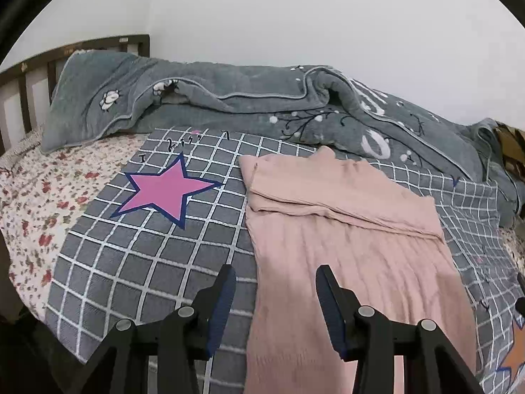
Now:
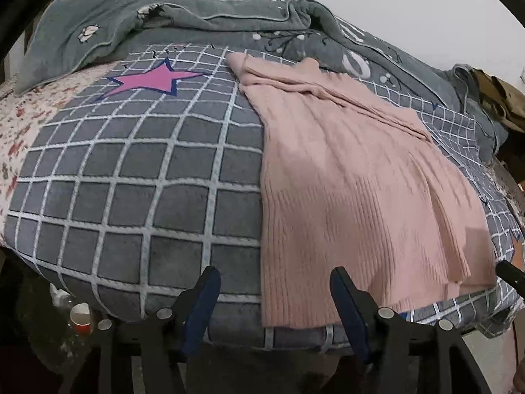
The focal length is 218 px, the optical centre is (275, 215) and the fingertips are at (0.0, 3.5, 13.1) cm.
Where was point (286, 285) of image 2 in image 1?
out of view
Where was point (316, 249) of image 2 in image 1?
out of view
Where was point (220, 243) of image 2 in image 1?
[215, 383]
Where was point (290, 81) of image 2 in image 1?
[297, 203]
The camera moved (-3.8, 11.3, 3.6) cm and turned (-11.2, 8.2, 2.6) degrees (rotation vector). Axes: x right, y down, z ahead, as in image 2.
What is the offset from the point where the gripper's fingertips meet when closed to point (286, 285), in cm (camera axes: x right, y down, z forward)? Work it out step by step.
In image 1: out of view, so can't triangulate
Depth by eye ≈ 13.6 cm
Right of the camera ≈ 0.7 cm
Down from the camera ≈ 4.6 cm
From the fingertips = (right, down, depth) − fingertips = (0.7, 4.6, 13.6) − (0.0, 3.5, 13.1) = (0.7, 1.1, 0.5) cm
Would the fingertips close on that exact spot? maybe
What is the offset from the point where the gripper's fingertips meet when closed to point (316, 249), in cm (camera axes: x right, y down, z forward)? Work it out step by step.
In image 1: out of view, so can't triangulate
Depth by eye ≈ 14.5 cm
Right of the camera ≈ 2.8 cm
Down from the camera ≈ 2.4 cm
From the fingertips = (right, down, depth) − fingertips = (2.8, 2.4, 14.5) − (0.0, 3.5, 13.1) = (2.8, -1.1, 1.4) cm
Would the fingertips close on that exact spot? no
